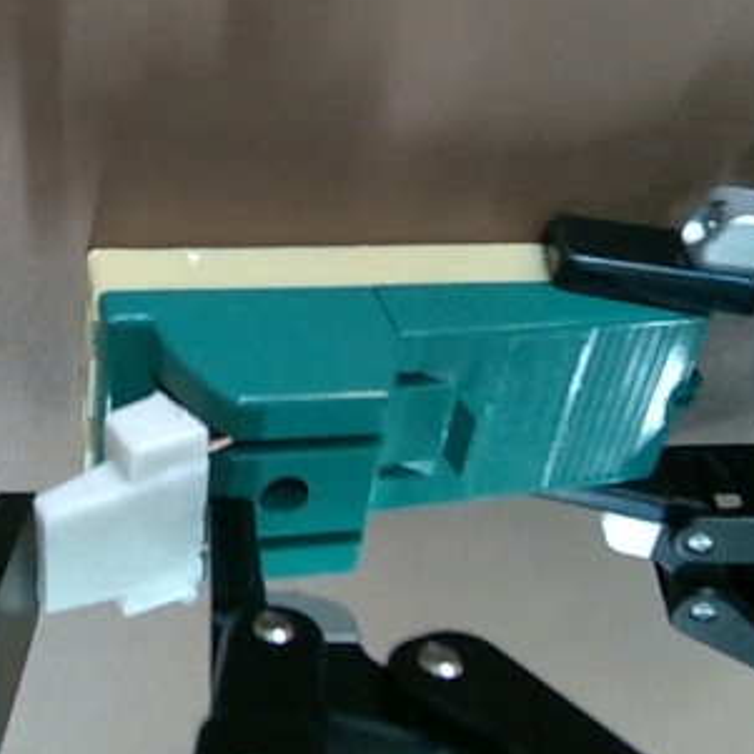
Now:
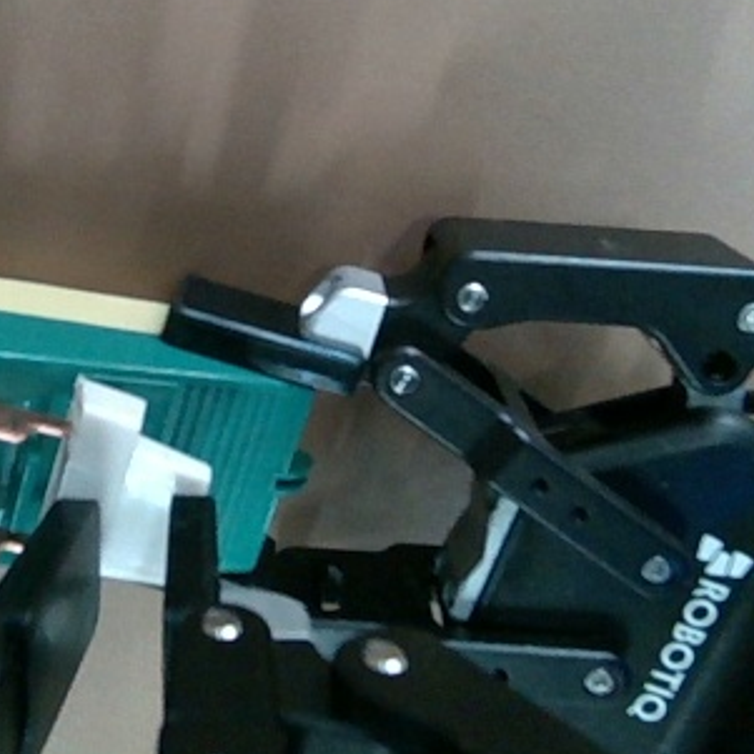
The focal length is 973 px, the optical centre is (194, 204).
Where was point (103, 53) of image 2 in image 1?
[471, 24]
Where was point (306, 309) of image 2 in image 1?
[691, 236]
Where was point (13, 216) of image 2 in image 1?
[395, 189]
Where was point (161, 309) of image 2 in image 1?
[541, 252]
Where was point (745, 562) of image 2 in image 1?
out of view
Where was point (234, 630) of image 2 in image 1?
on the gripper
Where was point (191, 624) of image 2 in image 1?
on the gripper
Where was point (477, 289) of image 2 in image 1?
out of view
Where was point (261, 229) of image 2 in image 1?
[622, 158]
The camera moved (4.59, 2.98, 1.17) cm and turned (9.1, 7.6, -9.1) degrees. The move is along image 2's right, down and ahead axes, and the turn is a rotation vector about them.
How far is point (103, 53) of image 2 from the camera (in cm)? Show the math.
Same point in image 1: (471, 24)
Lens distortion: small
Without the rotation = (471, 24) rotated by (-9.1, -7.6, 9.1) degrees = (345, 217)
Parallax in x = 345 - 103 = 242 px
Pixels from centre = 345 - 194 = 151 px
Depth = (focal length · move right - pixels from centre · move ahead) / parallax = (973 · 4.59 - 151 · 1.17) / 242 = (4466.07 - 176.67) / 242 = 4289.4 / 242 = 17.7 cm
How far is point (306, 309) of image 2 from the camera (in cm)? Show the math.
Same point in image 1: (691, 236)
Lens distortion: small
Without the rotation = (691, 236) rotated by (-9.1, -7.6, 9.1) degrees = (525, 453)
Parallax in x = 525 - 306 = 219 px
Pixels from centre = 525 - 194 = 331 px
Depth = (focal length · move right - pixels from centre · move ahead) / parallax = (973 · 4.59 - 331 · 1.17) / 219 = (4466.07 - 387.27) / 219 = 4078.8 / 219 = 18.6 cm
